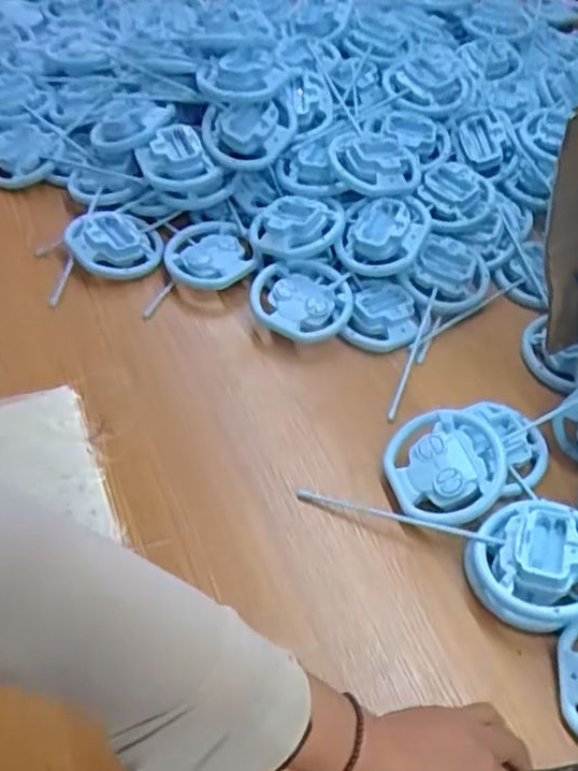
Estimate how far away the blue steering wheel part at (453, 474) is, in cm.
60.6
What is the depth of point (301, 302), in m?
0.72
